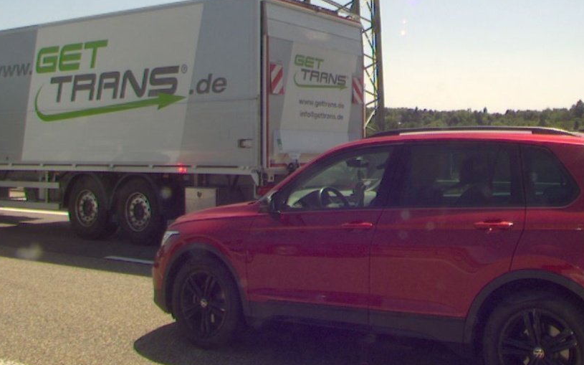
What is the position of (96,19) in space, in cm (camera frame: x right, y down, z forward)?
(-319, -261, 1206)

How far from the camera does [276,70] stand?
10022 millimetres

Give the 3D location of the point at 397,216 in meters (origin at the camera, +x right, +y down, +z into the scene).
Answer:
(0.69, 0.21, 4.50)

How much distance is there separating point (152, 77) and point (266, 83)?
224 centimetres

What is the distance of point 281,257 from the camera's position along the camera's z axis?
5.01m

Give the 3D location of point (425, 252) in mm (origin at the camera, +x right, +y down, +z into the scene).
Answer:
(835, 420, 4305)

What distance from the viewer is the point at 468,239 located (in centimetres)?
415

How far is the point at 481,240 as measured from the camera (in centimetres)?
411

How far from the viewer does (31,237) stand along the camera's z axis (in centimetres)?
1288

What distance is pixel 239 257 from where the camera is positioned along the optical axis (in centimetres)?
526

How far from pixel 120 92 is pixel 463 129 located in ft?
27.1

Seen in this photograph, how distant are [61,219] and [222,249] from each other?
1159 centimetres

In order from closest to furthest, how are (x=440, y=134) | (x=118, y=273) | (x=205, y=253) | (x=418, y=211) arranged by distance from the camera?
(x=418, y=211) → (x=440, y=134) → (x=205, y=253) → (x=118, y=273)

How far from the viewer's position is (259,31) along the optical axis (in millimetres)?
9977

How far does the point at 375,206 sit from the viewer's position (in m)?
4.51

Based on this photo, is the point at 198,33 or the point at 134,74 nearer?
the point at 198,33

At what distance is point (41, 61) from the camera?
13.0 meters

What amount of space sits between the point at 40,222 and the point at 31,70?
3.63 metres

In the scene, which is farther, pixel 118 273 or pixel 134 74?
pixel 134 74

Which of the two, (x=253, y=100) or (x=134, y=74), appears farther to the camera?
(x=134, y=74)

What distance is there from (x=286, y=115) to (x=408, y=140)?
5590 millimetres

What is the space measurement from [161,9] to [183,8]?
47cm

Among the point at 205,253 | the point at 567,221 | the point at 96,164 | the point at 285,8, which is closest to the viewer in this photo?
the point at 567,221
